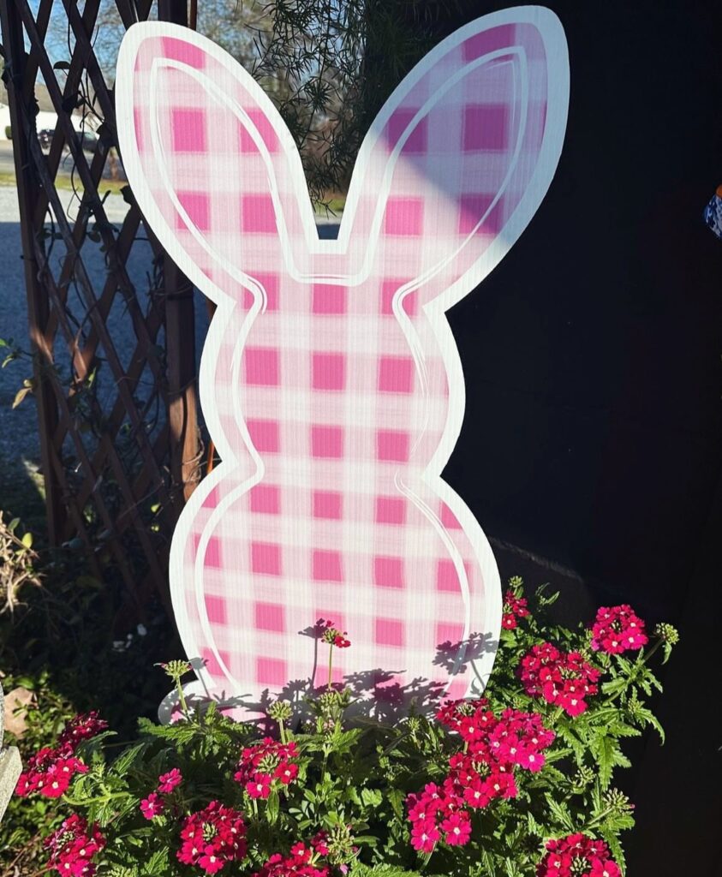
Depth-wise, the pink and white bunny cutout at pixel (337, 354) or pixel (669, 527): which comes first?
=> The pink and white bunny cutout at pixel (337, 354)
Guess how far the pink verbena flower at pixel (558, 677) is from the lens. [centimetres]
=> Roughly 72.2 centimetres
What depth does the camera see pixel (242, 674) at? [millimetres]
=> Roughly 826 millimetres
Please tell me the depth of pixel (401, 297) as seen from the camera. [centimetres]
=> Roughly 69.7 centimetres
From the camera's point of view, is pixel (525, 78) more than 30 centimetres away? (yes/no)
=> Yes
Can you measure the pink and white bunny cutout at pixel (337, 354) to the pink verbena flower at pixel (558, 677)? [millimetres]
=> Roughly 292 millimetres
